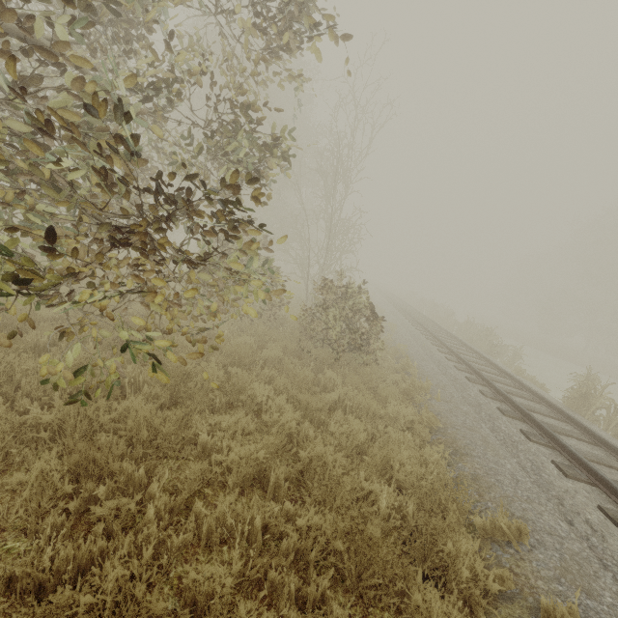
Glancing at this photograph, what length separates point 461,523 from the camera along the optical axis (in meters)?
3.60

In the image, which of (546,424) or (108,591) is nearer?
(108,591)

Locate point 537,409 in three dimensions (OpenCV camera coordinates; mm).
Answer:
(5762, 2546, 7797)

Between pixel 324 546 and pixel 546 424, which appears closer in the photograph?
pixel 324 546

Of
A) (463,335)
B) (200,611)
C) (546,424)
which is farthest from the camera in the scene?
(463,335)

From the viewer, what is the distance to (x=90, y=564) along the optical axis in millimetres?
2436

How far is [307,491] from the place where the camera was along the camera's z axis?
13.1ft

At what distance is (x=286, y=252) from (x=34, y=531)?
13.4 metres

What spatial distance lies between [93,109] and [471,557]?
4.99 meters

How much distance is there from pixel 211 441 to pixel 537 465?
203 inches

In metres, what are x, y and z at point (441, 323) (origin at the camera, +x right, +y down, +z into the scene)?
(10.18, 1.07, 23.70)

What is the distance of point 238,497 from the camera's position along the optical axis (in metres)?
3.58

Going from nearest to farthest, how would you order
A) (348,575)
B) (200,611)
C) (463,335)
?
(200,611) < (348,575) < (463,335)

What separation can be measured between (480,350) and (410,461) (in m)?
14.1

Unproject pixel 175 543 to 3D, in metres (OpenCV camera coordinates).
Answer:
(-1.17, 2.04, 2.69)

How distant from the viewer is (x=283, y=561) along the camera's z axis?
2.88 metres

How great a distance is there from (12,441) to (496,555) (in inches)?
207

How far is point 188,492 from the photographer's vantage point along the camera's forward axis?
11.1 feet

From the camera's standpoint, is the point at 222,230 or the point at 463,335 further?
the point at 463,335

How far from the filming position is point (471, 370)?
9.80 metres

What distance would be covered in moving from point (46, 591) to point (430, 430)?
566cm

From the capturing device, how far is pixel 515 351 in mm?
16078
